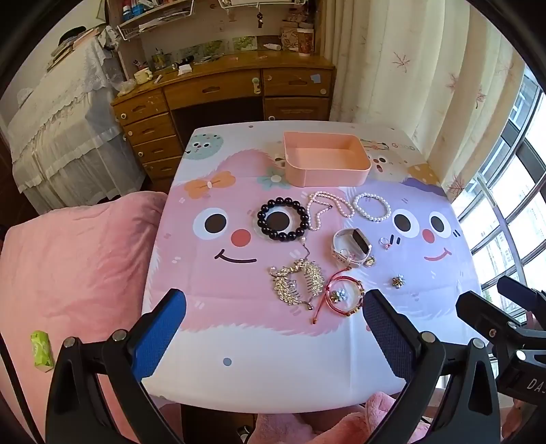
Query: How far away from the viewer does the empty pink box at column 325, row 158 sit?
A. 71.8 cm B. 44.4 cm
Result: B
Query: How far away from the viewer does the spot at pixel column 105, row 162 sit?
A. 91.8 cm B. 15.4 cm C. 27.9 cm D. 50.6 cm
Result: A
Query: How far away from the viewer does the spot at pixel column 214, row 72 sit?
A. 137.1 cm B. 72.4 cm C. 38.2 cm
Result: B
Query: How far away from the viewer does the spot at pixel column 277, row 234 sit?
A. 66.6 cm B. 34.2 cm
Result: B
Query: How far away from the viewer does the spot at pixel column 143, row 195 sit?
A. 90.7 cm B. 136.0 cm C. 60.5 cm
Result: C
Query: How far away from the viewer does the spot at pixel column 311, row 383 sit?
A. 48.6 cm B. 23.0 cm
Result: B
